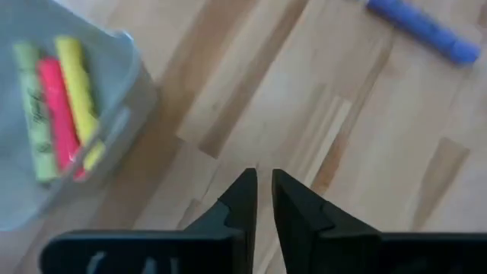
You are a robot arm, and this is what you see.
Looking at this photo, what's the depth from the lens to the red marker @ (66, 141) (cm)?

19.9

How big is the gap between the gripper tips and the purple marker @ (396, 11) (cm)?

24.0

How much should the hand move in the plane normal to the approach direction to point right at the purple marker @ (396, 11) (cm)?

right by 13.9 / up by 9.2

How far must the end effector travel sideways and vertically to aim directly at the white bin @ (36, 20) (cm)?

left by 20.2 / up by 8.2

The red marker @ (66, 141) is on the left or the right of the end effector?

left

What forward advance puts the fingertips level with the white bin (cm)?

15.0

